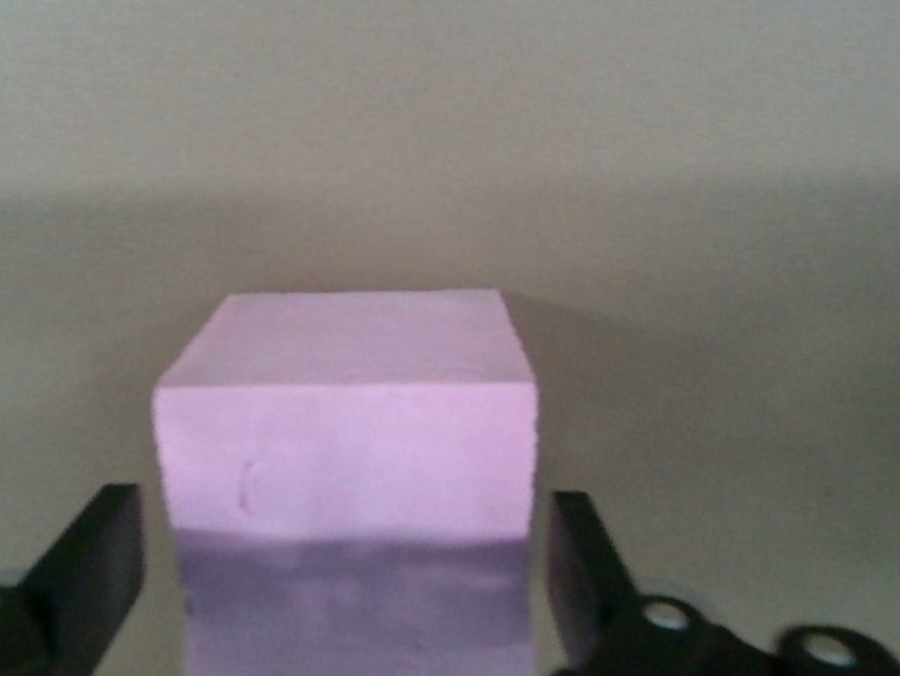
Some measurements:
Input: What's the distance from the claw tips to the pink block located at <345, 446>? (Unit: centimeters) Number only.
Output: 5.0
